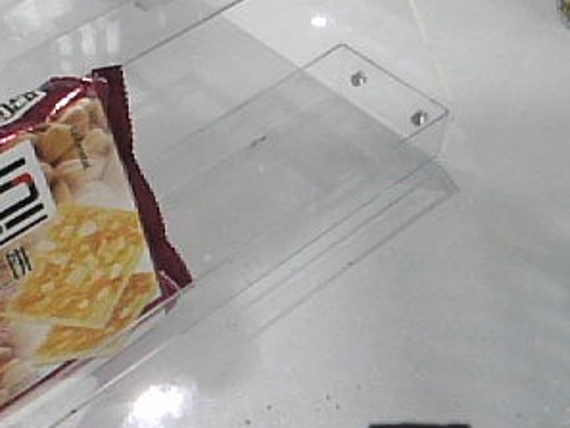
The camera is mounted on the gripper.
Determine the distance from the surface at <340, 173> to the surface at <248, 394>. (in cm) 14.9 centimetres
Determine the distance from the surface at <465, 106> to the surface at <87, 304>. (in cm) 27.0 centimetres
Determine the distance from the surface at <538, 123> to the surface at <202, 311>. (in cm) 22.8 centimetres
